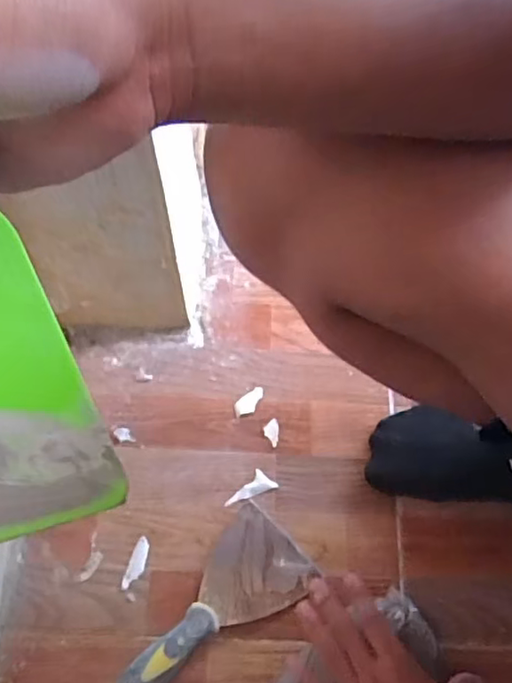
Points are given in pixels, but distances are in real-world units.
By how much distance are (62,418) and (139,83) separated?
9.4 cm

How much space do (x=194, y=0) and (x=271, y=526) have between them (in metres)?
0.47

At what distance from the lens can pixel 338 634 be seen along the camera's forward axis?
0.44 metres

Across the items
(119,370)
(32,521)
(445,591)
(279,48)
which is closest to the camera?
(32,521)

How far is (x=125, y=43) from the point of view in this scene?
0.519 feet

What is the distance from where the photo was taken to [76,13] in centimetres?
14.2

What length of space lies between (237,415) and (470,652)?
308 millimetres

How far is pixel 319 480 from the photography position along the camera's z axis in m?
0.57

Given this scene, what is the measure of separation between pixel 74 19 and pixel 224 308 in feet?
1.72

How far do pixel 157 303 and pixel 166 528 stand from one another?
0.22 m

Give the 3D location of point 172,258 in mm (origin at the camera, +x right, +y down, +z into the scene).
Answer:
(-73, -71, 538)

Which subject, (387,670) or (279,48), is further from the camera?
(387,670)

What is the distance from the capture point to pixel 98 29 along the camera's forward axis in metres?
0.15

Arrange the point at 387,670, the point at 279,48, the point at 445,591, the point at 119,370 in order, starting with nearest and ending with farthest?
the point at 279,48
the point at 387,670
the point at 445,591
the point at 119,370

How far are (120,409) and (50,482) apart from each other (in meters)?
0.46

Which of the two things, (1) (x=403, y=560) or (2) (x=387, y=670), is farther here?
(1) (x=403, y=560)

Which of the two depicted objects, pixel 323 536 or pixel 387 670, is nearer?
pixel 387 670

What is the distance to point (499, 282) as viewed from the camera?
304 mm

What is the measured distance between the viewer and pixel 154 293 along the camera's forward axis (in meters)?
0.58

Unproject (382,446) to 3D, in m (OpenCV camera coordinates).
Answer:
(0.125, 0.104, 0.585)

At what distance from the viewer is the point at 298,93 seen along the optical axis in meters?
0.21

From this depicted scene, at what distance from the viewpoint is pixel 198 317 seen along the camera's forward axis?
65.8cm

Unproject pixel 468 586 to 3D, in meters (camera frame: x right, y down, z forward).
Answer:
(0.197, 0.228, 0.535)
